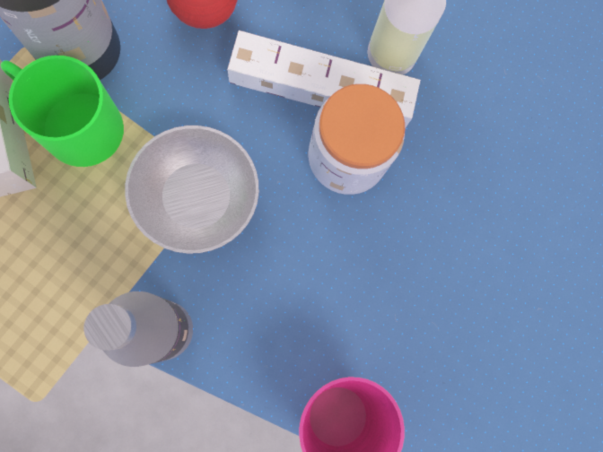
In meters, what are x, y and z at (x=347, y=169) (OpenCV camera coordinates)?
(0.044, -0.053, 0.587)

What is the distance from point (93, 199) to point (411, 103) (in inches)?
13.78

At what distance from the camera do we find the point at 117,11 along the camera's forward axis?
2.290ft

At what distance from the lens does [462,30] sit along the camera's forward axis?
0.721m

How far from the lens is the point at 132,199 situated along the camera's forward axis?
24.79 inches

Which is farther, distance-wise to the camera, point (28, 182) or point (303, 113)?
point (303, 113)

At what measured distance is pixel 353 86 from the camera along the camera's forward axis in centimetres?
58.3

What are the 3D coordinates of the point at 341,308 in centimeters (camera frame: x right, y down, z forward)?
(4.2, 8.7, 65.5)

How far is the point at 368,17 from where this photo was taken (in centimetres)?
71.6

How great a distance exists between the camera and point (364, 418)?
63.3 cm

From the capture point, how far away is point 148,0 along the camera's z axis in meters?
0.703

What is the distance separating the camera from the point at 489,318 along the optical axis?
66.3 centimetres

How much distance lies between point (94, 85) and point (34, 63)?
0.210 ft

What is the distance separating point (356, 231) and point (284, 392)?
0.185m

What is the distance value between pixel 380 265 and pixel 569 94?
308mm

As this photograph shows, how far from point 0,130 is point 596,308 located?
2.095ft

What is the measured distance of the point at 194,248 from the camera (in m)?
0.624

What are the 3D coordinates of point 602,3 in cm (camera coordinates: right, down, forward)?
(36.7, -27.2, 73.9)

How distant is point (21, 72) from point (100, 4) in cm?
9.8
